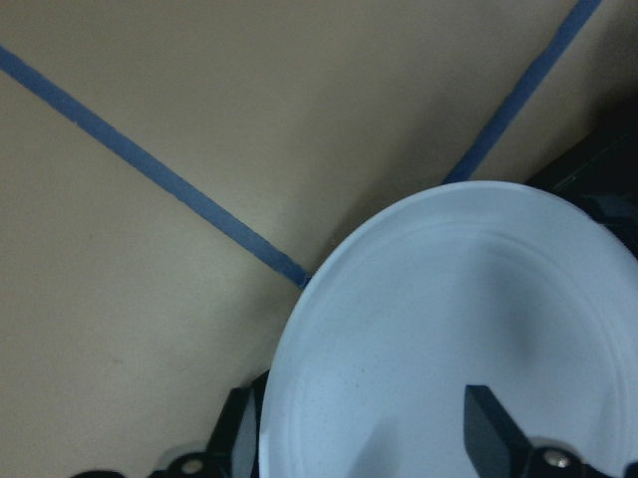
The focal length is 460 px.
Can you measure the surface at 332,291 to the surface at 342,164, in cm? 7.0 cm.
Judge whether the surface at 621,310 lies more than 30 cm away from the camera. No.
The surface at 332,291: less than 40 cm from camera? Yes.
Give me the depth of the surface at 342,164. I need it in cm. 22.5 cm.
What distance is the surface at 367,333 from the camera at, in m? 0.201 m.
